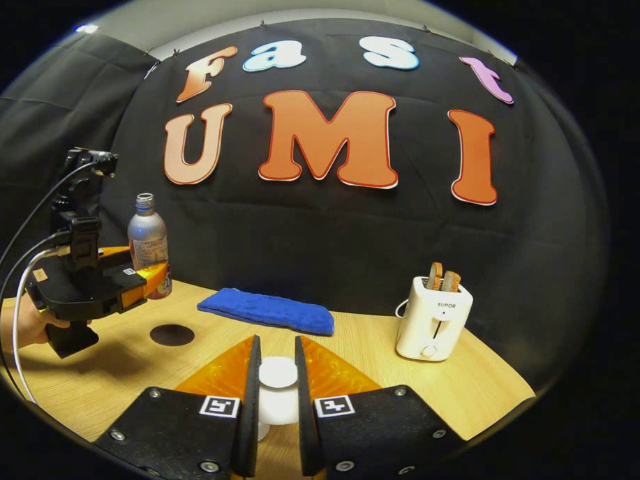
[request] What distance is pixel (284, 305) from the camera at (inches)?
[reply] 23.0 inches.
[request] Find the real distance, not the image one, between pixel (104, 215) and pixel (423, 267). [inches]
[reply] 52.3 inches.
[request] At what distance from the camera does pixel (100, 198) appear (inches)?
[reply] 26.2 inches.
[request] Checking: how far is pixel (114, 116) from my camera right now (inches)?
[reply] 23.2 inches.
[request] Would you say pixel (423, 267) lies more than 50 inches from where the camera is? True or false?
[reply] False.
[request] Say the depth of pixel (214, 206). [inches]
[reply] 24.9 inches.
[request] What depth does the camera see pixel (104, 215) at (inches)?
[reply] 26.9 inches.
